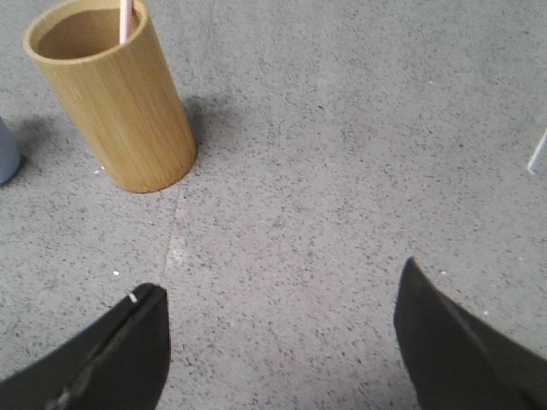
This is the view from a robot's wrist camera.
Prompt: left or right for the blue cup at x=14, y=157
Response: Left

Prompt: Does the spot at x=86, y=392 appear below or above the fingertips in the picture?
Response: Below

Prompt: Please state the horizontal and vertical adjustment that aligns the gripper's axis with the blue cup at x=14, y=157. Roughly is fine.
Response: Left: 23 cm and down: 3 cm

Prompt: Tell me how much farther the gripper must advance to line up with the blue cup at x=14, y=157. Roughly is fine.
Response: Approximately 27 cm

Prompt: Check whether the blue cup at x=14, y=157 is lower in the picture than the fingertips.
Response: No

